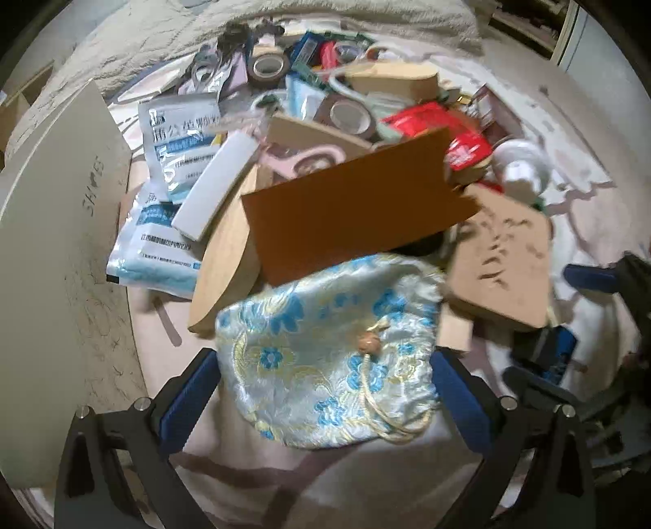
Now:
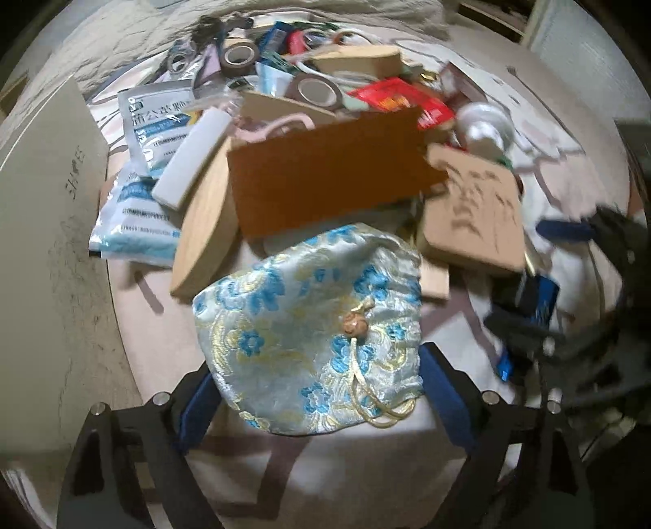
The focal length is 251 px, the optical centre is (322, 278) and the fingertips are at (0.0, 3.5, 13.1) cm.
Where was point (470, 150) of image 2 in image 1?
[505, 191]
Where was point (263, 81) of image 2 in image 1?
[293, 98]
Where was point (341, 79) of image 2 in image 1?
[375, 102]
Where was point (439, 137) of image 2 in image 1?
[473, 175]
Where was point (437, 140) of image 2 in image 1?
[471, 177]
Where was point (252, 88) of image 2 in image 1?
[280, 107]
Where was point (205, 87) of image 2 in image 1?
[231, 99]
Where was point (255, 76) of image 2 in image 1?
[284, 92]
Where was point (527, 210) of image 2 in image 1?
[555, 255]
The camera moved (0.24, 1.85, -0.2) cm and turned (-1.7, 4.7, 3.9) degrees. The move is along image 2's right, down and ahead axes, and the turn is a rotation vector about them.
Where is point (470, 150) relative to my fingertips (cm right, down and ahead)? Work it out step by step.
In image 1: (505, 191)
Lens distortion: too large to triangulate
Depth by eye: about 13.6 cm
Right of the camera: about 10.4 cm
Down from the camera: about -9.0 cm
Offset = (right, down, depth) - fingertips = (10.4, -9.0, 13.6) - (0.0, 3.5, 13.1) = (10.4, -12.5, 0.5) cm
If I closed now, would that point be between the fingertips? no
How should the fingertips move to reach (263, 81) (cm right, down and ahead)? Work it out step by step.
In image 1: (293, 98)
Lens distortion: too large to triangulate
Depth by eye: about 14.8 cm
Right of the camera: about -4.7 cm
Down from the camera: about -15.6 cm
Offset = (right, down, depth) - fingertips = (-4.7, -15.6, 14.8) - (0.0, 3.5, 13.1) = (-4.7, -19.1, 1.7) cm
If I closed now, would that point be between the fingertips? no
